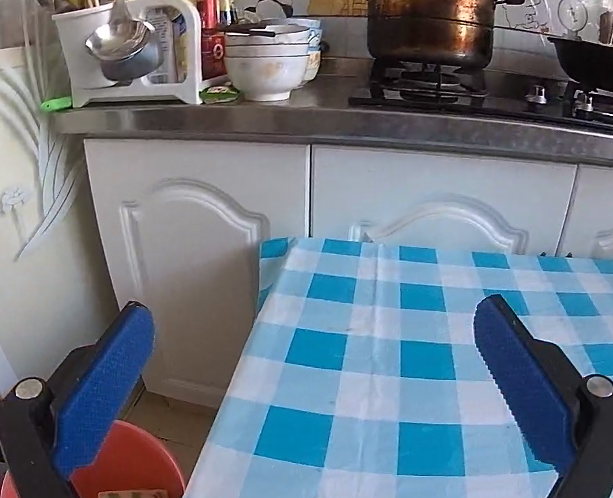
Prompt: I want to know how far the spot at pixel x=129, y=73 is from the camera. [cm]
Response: 50.4

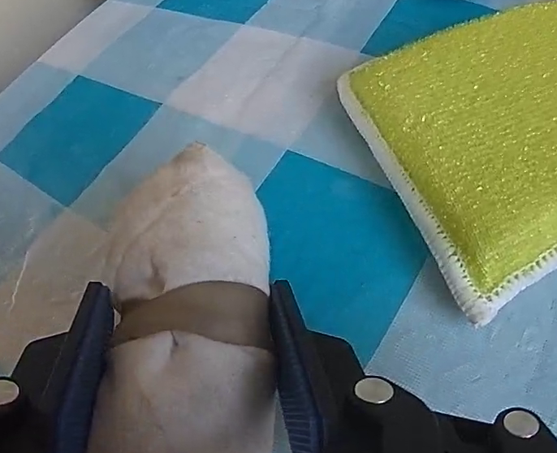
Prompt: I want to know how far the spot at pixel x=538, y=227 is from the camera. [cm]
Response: 11.6

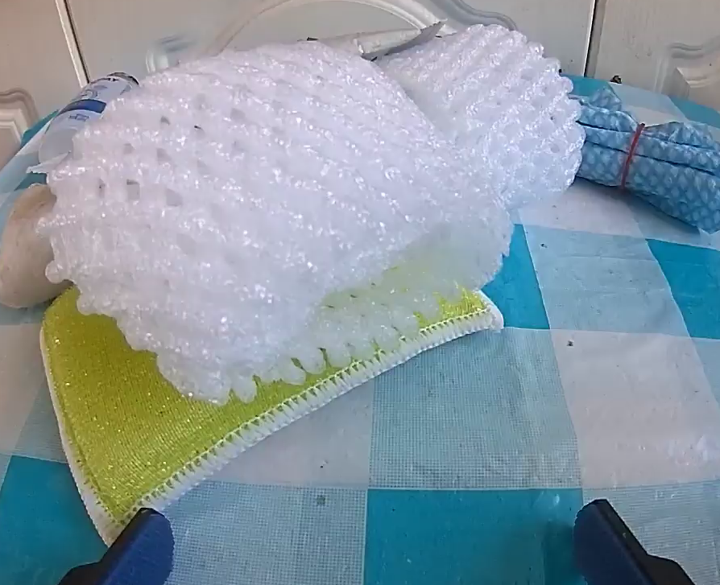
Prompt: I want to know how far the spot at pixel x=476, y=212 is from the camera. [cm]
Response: 9.7

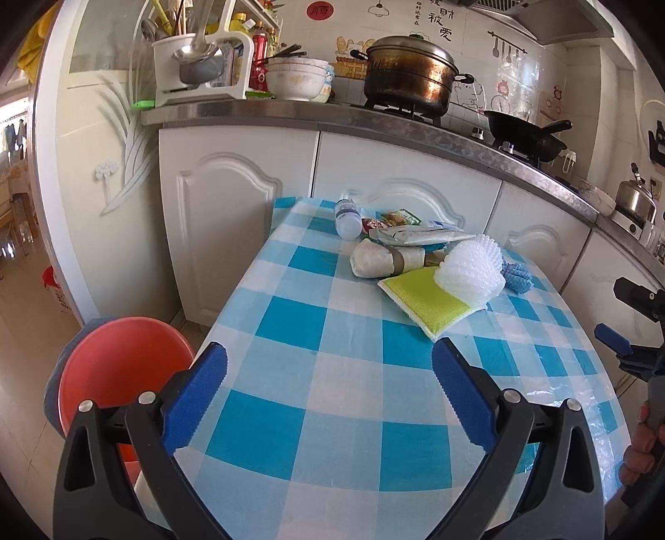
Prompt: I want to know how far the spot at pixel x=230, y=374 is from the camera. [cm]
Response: 17.3

